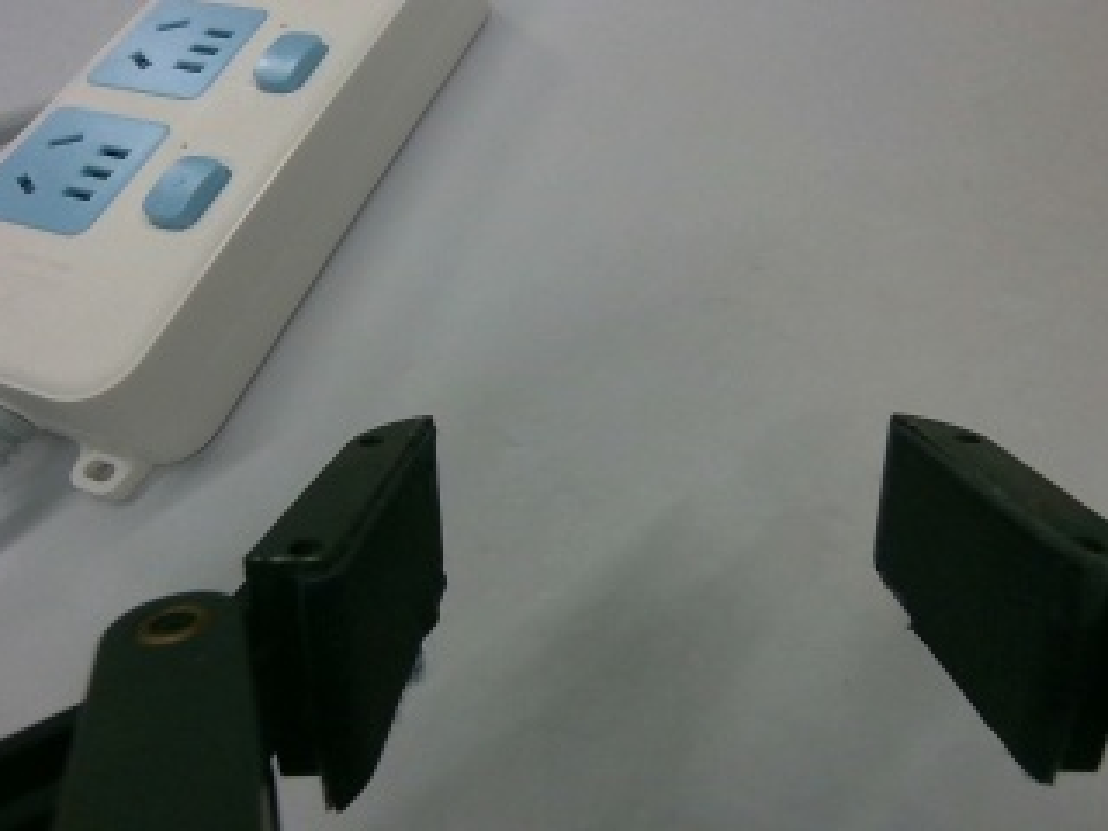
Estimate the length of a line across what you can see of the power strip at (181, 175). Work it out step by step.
Real size ≈ 7.5 cm
Endpoints: (62, 93), (315, 268)
Apparent size = √((315 − 62)² + (268 − 93)²) = 308 px
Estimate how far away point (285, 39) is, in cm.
17.6
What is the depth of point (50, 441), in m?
0.164
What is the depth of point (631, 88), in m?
0.202
